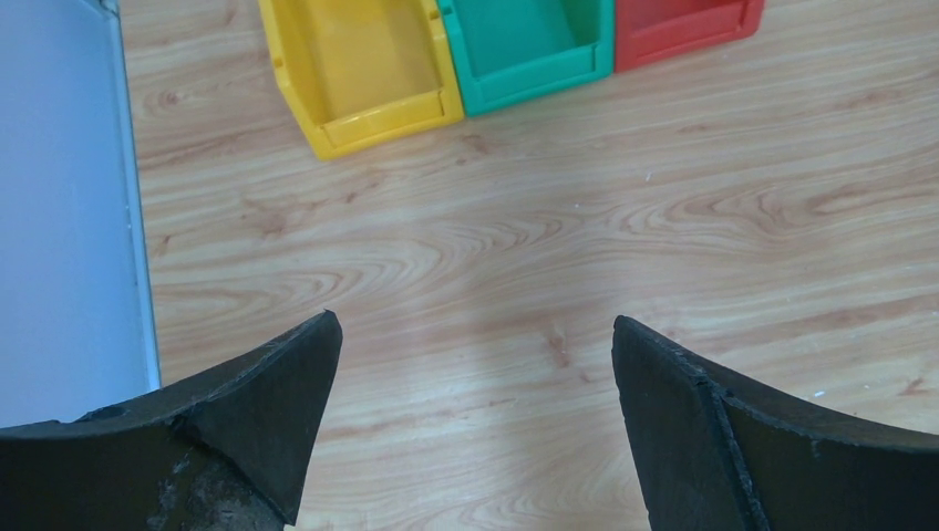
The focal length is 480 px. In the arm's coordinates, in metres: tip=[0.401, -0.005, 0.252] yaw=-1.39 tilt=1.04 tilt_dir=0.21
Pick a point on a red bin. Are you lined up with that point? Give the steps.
Red bin: at (667, 28)
Going straight down, the gripper lands at: (489, 334)
Offset right in the picture ≈ 0.135 m
Offset up in the picture ≈ 0.232 m
Picture right, in the arm's axes = (cos(yaw), sin(yaw)) = (cos(-1.39), sin(-1.39)) = (0.180, -0.984)
Picture up, in the arm's axes = (-sin(yaw), cos(yaw)) = (0.984, 0.180)
Move = offset right × picture right + offset up × picture up = 0.135 × (0.180, -0.984) + 0.232 × (0.984, 0.180) = (0.253, -0.091) m
Target = tip + move = (0.401, -0.005) + (0.253, -0.091) = (0.654, -0.096) m
Length of the move = √(0.253² + (-0.091)²) = 0.269 m
Lined up (within 0.02 m)? 0.269 ≥ 0.02, so no
